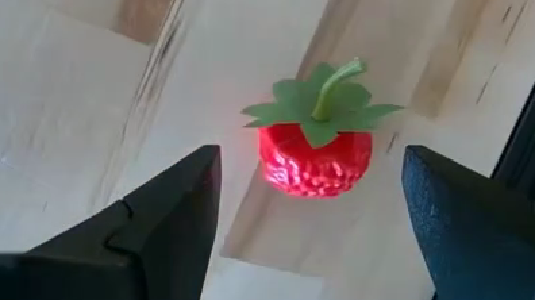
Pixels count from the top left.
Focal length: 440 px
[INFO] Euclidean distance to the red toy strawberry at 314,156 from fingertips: 0.8 centimeters
